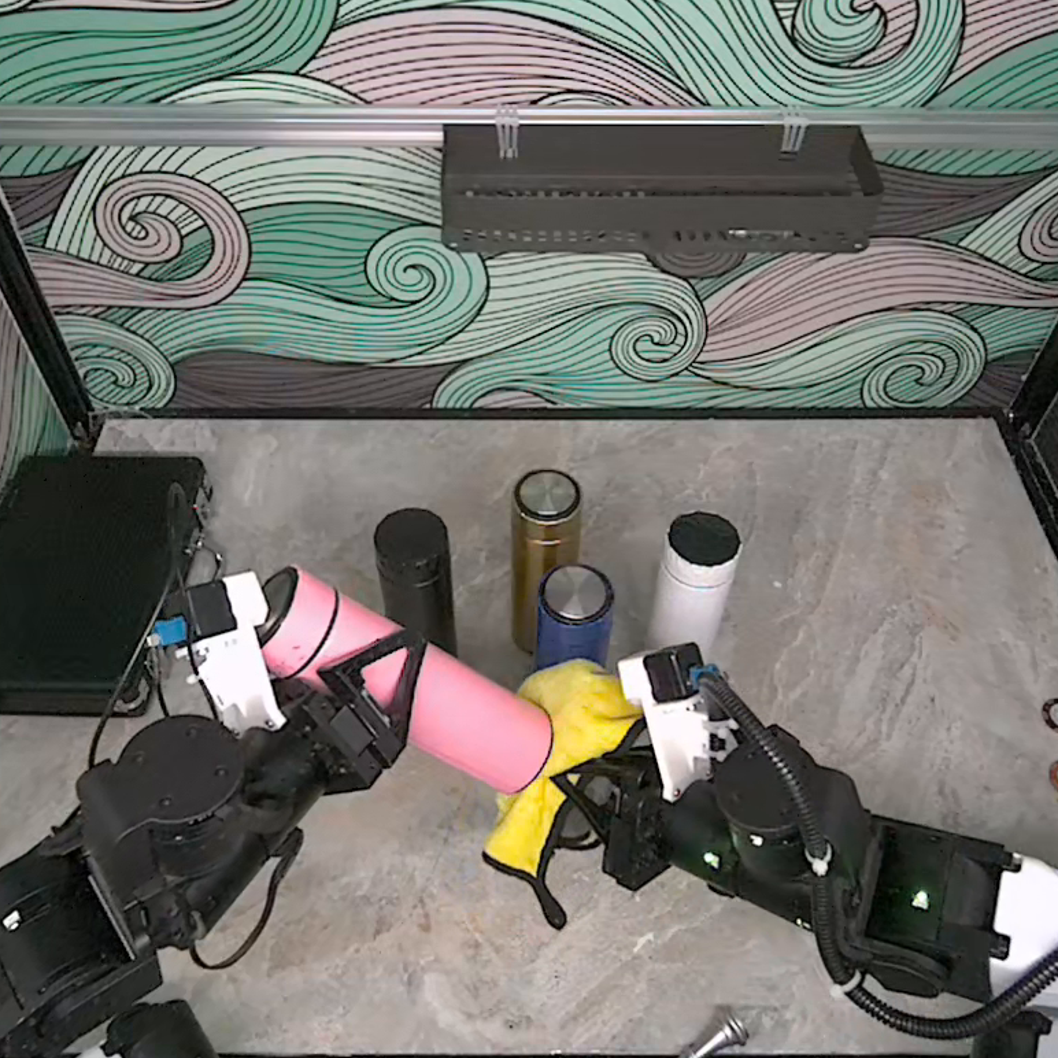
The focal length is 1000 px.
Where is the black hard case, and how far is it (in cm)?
(40, 526), 105.3 cm
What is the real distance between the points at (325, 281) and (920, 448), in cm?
73.8
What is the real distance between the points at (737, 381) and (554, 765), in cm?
71.1
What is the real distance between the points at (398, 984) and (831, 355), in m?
0.854
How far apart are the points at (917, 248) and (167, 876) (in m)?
1.000
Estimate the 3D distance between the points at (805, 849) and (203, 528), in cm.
78.3
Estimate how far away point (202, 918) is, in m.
0.496
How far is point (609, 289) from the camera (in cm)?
114.0
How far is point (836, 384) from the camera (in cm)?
125.6
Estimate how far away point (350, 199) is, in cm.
106.1
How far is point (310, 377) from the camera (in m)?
1.227
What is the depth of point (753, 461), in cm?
119.4
